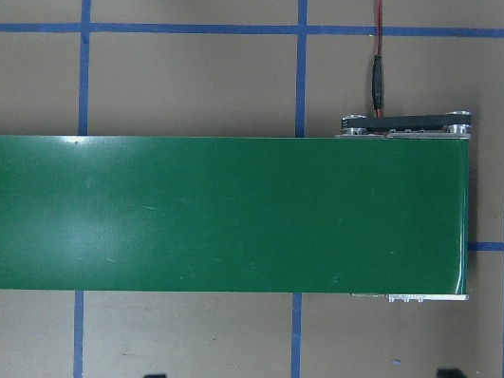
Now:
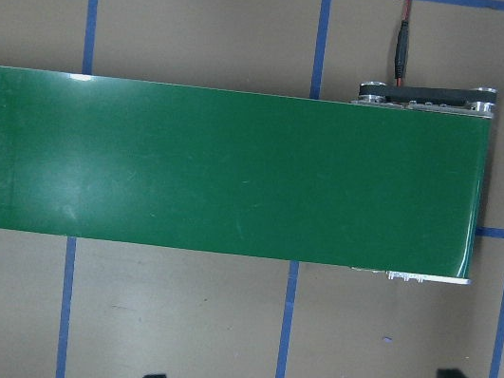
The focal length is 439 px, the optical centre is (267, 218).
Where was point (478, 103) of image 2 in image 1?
[455, 126]
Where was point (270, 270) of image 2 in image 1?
[275, 304]
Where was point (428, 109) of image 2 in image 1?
[408, 136]
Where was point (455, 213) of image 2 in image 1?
[445, 232]
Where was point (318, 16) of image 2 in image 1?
[296, 59]
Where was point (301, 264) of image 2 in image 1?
[304, 295]
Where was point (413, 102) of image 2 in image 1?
[393, 130]
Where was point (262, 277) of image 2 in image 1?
[267, 312]
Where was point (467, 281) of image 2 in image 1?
[466, 297]
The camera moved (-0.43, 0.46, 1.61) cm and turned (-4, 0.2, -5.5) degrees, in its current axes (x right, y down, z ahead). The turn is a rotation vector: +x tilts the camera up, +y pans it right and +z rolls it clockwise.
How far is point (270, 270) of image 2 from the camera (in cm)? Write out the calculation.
Match in image 1: (275, 304)
Lens distortion: small
Corrected for the turn = (275, 304) rotated by (4, -0.2, 5.5) degrees = (267, 273)
Disparity in x = 267 - 270 = -3 px, too small to triangulate
Depth: about 47.5 cm
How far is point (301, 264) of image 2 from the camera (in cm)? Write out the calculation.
Match in image 1: (304, 295)
Lens distortion: small
Corrected for the turn = (304, 295) rotated by (4, -0.2, 5.5) degrees = (296, 267)
Disparity in x = 296 - 301 = -5 px, too small to triangulate
Depth: about 47.4 cm
